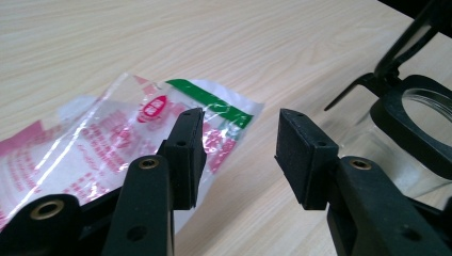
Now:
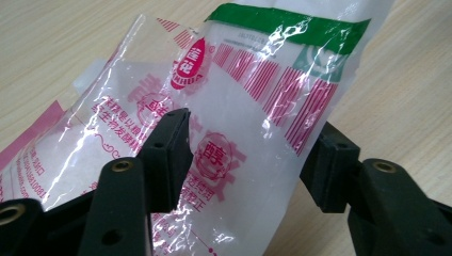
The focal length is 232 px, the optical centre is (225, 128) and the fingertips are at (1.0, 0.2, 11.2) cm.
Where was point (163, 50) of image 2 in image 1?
[134, 95]
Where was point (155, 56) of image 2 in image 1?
[127, 98]
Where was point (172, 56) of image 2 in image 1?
[138, 99]
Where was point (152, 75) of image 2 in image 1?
[123, 111]
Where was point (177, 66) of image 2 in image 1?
[143, 108]
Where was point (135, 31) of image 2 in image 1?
[119, 83]
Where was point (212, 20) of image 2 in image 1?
[173, 86]
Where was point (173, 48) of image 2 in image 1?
[140, 95]
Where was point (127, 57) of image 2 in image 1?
[109, 98]
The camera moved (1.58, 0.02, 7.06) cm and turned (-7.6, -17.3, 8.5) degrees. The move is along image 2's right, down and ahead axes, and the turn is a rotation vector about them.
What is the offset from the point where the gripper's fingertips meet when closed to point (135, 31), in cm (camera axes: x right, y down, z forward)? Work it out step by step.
Same point in image 1: (119, 83)
Lens distortion: small
Without the rotation = (119, 83) rotated by (7.6, 17.3, -8.5) degrees = (186, 66)
Shift in x = 186 - 135 = 51 px
Pixels from centre = 186 - 225 = -39 px
Depth = (focal length · move right - pixels from centre · move ahead) / shift = (232 · 1.58 - (-39) · 7.06) / 51 = (366.56 - (-275.34)) / 51 = 641.9 / 51 = 12.6 cm
Right of the camera = (x - centre x) · depth / focal length = (135 - 225) · 12.6 / 232 = -4.9 cm
Down from the camera = (y - centre y) · depth / focal length = (31 - 128) · 12.6 / 232 = -5.3 cm
From the fingertips = (right, down, depth) - fingertips = (-4.9, -5.3, 12.6) - (1.0, 0.2, 11.2) = (-5.9, -5.5, 1.4) cm
Would the fingertips close on that exact spot? no
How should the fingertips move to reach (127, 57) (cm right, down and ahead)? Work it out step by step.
Same point in image 1: (109, 98)
Lens distortion: small
Without the rotation = (109, 98) rotated by (7.6, 17.3, -8.5) degrees = (181, 82)
Shift in x = 181 - 127 = 54 px
Pixels from centre = 181 - 225 = -44 px
Depth = (focal length · move right - pixels from centre · move ahead) / shift = (232 · 1.58 - (-44) · 7.06) / 54 = (366.56 - (-310.64)) / 54 = 677.2 / 54 = 12.5 cm
Right of the camera = (x - centre x) · depth / focal length = (127 - 225) · 12.5 / 232 = -5.3 cm
Down from the camera = (y - centre y) · depth / focal length = (57 - 128) · 12.5 / 232 = -3.8 cm
From the fingertips = (right, down, depth) - fingertips = (-5.3, -3.8, 12.5) - (1.0, 0.2, 11.2) = (-6.3, -4.0, 1.3) cm
Would the fingertips close on that exact spot? no
